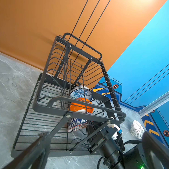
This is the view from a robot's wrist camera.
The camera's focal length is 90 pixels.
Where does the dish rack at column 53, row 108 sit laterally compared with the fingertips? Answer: left 6.9 centimetres
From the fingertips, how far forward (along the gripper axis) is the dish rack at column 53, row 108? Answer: 5.8 centimetres
